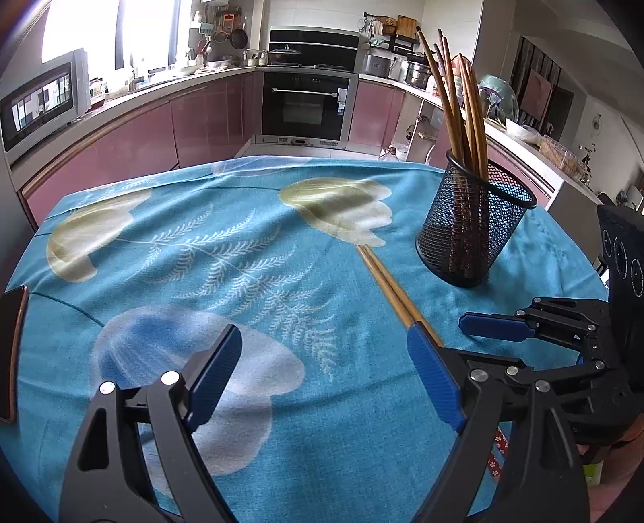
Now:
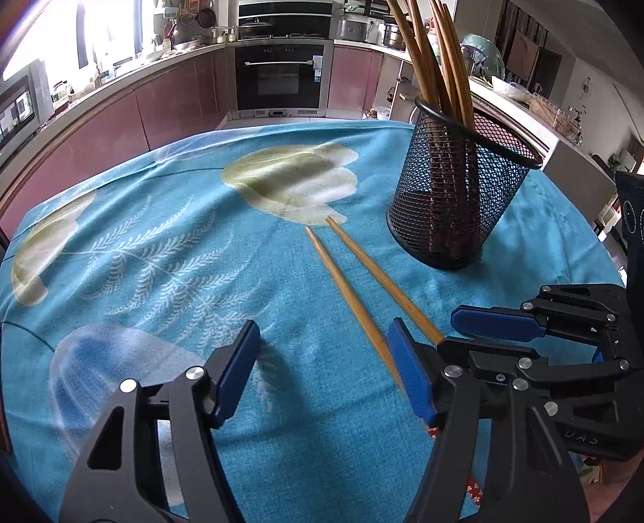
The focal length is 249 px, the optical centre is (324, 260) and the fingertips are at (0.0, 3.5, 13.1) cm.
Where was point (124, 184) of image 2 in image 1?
[181, 188]
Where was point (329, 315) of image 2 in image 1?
[376, 312]
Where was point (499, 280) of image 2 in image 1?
[503, 298]
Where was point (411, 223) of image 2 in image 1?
[436, 248]
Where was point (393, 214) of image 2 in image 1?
[422, 241]
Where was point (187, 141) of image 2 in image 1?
[243, 160]
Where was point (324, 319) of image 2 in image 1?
[372, 314]
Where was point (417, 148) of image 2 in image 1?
[444, 192]
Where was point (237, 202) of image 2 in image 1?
[297, 220]
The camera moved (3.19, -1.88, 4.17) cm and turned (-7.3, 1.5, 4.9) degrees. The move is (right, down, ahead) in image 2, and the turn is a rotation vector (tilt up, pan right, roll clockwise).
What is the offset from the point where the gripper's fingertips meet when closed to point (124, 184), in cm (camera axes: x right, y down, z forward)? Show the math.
Same point in image 1: (181, 188)
Lens distortion: too large to triangulate
Depth ≈ 18.9 cm
Right of the camera ≈ -21.1 cm
Down from the camera ≈ -8.0 cm
From the fingertips = (right, down, depth) - fingertips = (-21.1, -8.0, 18.9) - (0.0, 3.5, 13.1) = (-21.1, -11.5, 5.8) cm
Between the fingers? no
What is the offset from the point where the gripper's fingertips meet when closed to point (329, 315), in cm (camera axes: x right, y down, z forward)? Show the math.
Same point in image 1: (376, 312)
Lens distortion: small
With the camera's turn undone = (376, 312) rotated by (7.3, -1.5, -4.9) degrees = (371, 275)
Disparity in x = 371 - 329 = 42 px
Pixels from centre = 371 - 324 = 47 px
Depth = (focal length × move right - pixels from centre × move ahead) / disparity = (249 × 3.19 - 47 × 4.17) / 42 = (794.31 - 195.99) / 42 = 598.32 / 42 = 14.2 cm
Right of the camera = (x - centre x) × depth / focal length = (329 - 324) × 14.2 / 249 = 0.3 cm
Down from the camera = (y - centre y) × depth / focal length = (315 - 260) × 14.2 / 249 = 3.1 cm
From the fingertips = (right, down, depth) - fingertips = (0.3, 3.1, 14.2) - (0.0, 3.5, 13.1) = (0.3, -0.4, 1.1) cm
Between the fingers? maybe
